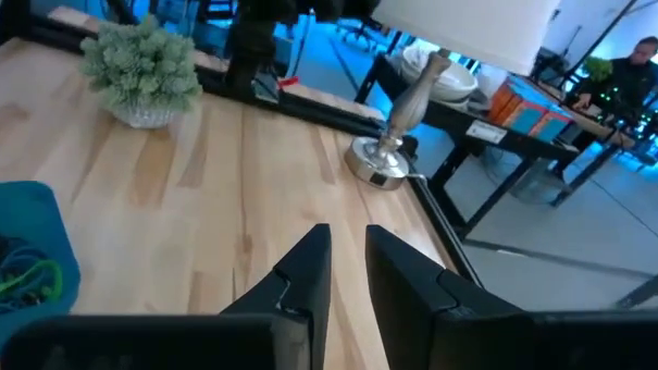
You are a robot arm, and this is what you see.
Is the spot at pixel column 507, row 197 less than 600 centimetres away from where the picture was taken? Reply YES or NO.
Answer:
YES
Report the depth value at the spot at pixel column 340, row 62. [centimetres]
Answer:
378.2 centimetres
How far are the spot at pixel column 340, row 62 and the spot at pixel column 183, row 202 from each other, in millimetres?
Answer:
3607 millimetres
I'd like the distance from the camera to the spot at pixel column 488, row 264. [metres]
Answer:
2.224 metres
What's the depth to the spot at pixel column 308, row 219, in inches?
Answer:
20.4 inches
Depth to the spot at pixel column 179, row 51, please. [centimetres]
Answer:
46.4 centimetres
